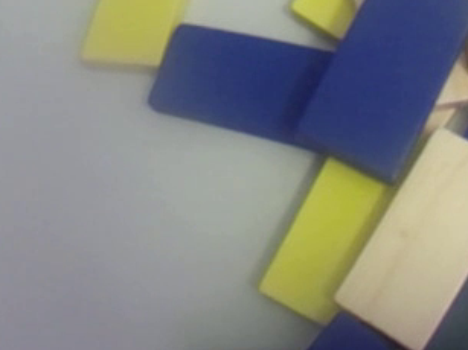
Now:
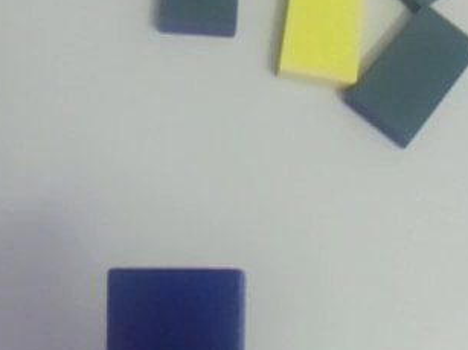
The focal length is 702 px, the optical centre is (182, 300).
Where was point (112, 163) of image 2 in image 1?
out of view
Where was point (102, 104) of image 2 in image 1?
out of view
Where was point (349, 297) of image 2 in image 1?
out of view
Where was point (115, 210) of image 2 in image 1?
out of view
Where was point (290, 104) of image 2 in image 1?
out of view
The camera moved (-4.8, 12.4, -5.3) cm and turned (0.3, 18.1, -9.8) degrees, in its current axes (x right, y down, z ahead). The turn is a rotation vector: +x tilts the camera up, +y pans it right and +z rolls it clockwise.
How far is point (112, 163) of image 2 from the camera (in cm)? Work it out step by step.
In image 1: out of view, so can't triangulate
Depth ~ 17.7 cm
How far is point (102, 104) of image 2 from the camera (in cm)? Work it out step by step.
In image 1: out of view, so can't triangulate
Depth ~ 18.0 cm
